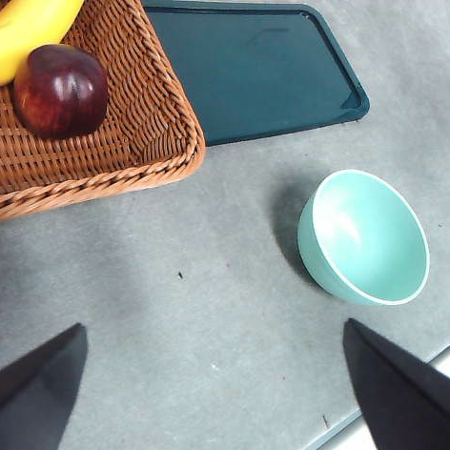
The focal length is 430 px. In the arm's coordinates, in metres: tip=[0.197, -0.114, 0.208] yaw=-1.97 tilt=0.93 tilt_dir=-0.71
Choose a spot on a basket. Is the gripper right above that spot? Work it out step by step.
Basket: at (163, 143)
Where the gripper would land: (110, 411)
Offset right in the image ~ 0.011 m
Offset up in the image ~ 0.182 m
Image right, in the arm's axes = (cos(yaw), sin(yaw)) = (cos(-1.97), sin(-1.97)) = (-0.389, -0.921)
Image up, in the arm's axes = (-sin(yaw), cos(yaw)) = (0.921, -0.389)
Move = offset right * image right + offset up * image up = 0.011 * (-0.389, -0.921) + 0.182 * (0.921, -0.389) = (0.163, -0.081) m
Goal = tip + move = (0.197, -0.114) + (0.163, -0.081) = (0.360, -0.195) m
Distance to move = sqrt(0.163**2 + (-0.081)**2) = 0.182 m
Lined up (within 0.02 m)? 0.182 >= 0.02, so no
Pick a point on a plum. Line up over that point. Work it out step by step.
Plum: at (59, 91)
Where the gripper would land: (110, 411)
Offset right in the image ~ -0.064 m
Offset up in the image ~ 0.178 m
Image right, in the arm's axes = (cos(yaw), sin(yaw)) = (cos(-1.97), sin(-1.97)) = (-0.389, -0.921)
Image up, in the arm's axes = (-sin(yaw), cos(yaw)) = (0.921, -0.389)
Move = offset right * image right + offset up * image up = -0.064 * (-0.389, -0.921) + 0.178 * (0.921, -0.389) = (0.189, -0.010) m
Goal = tip + move = (0.197, -0.114) + (0.189, -0.010) = (0.386, -0.124) m
Distance to move = sqrt(0.189**2 + (-0.010)**2) = 0.189 m
Lined up to begin with (within 0.02 m)? 0.189 >= 0.02, so no
